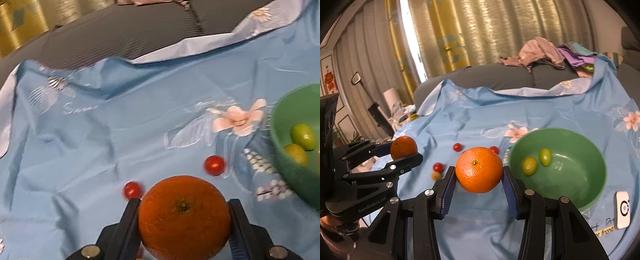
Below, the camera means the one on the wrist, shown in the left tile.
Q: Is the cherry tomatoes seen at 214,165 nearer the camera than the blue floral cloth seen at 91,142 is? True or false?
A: true
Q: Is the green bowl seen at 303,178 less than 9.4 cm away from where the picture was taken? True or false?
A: false
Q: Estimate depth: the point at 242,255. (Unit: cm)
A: 7.7
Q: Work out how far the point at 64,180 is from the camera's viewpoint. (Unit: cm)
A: 37.3
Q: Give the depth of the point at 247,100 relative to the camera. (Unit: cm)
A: 42.9
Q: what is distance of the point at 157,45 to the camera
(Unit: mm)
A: 612
